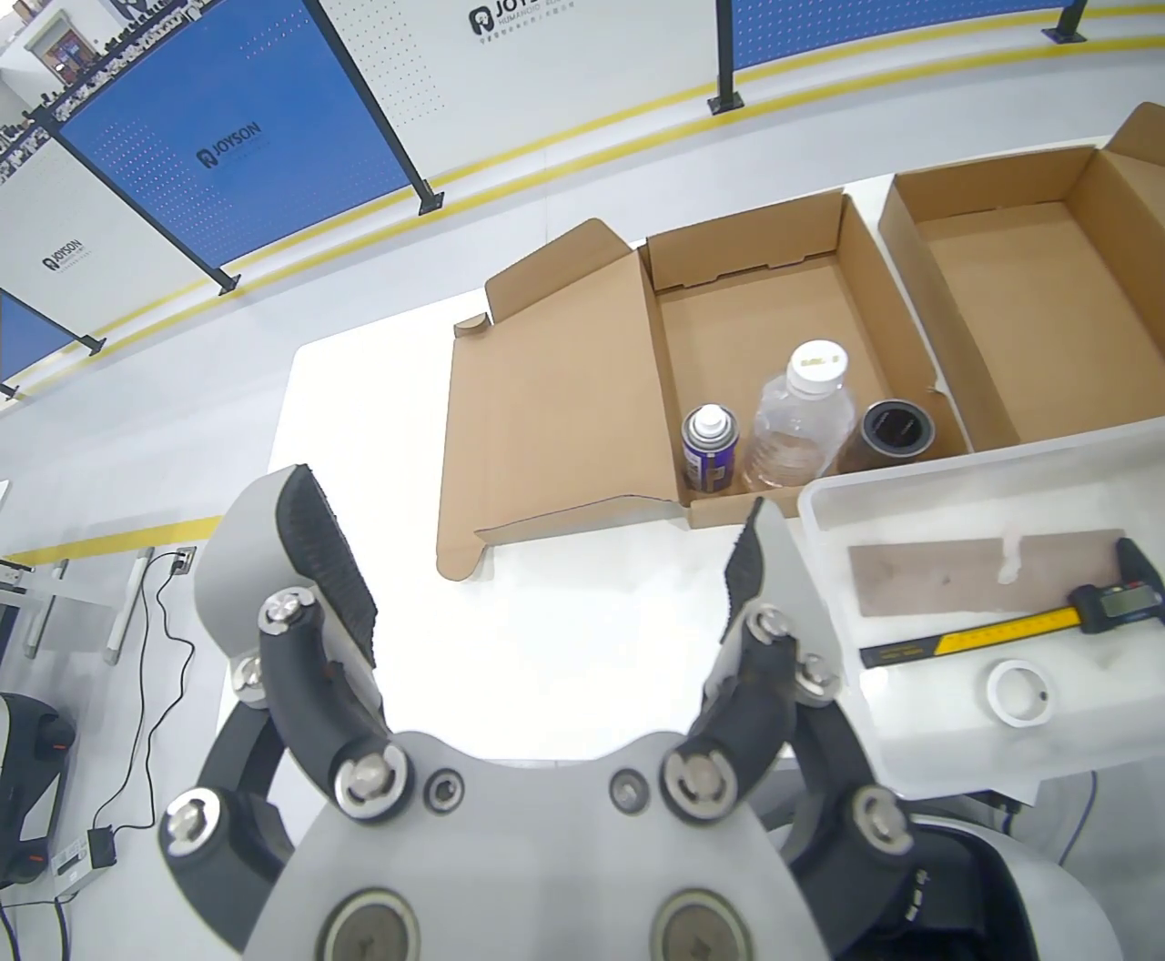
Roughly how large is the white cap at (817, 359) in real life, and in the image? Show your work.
Real size ≈ 3.2 cm
Edges: (817, 340), (817, 394)
Size in the image = 394 - 340 = 54 px
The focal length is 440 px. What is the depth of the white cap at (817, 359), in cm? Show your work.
Distance = focal length · real size / size in the image = 440 · 3.2 / 54 = 26.1 cm
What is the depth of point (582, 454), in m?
0.43
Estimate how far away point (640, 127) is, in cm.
199.3
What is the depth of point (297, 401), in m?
0.67
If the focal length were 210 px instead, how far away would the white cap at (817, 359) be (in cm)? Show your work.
Distance = focal length · real size / size in the image = 210 · 3.2 / 54 = 12.4 cm
